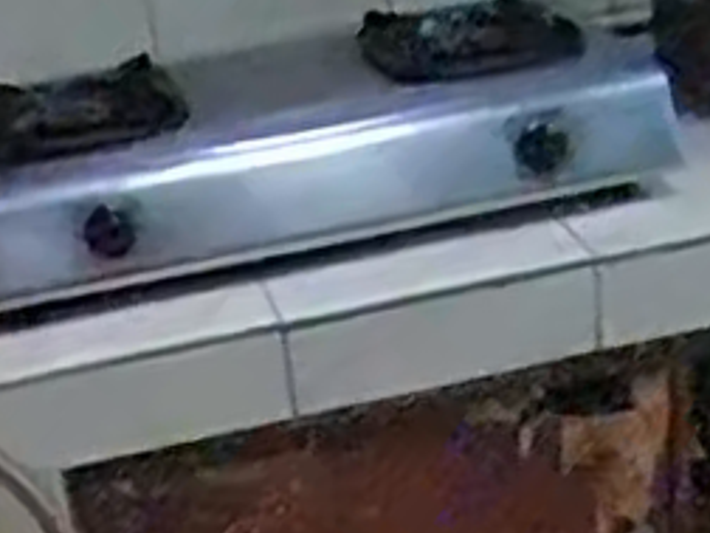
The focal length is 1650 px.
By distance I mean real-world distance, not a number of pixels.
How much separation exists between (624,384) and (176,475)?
41.8 centimetres

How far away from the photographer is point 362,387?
147.3cm

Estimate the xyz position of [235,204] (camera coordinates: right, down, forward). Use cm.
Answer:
(-10.4, -5.3, 143.0)

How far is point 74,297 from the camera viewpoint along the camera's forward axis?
1404 mm

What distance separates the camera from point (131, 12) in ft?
6.644

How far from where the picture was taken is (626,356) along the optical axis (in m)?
1.477

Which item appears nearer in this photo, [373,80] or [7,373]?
[7,373]

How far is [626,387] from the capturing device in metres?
1.512

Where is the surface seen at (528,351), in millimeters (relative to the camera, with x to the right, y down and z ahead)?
(154, 75, 1455)

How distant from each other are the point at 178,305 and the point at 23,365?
0.142 m

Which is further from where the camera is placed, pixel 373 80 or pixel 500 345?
pixel 373 80

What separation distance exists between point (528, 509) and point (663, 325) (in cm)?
23.8

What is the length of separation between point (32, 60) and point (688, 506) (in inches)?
39.17

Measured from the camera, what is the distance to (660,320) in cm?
146.1

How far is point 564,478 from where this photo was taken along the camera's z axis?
1.563 m

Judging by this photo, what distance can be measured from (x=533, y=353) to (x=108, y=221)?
393 mm

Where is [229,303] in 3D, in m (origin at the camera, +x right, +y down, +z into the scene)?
(-0.109, 0.032, 1.432)

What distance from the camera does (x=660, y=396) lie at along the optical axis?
5.003ft

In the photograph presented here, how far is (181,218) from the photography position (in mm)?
1427

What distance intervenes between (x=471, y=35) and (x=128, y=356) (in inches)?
18.97
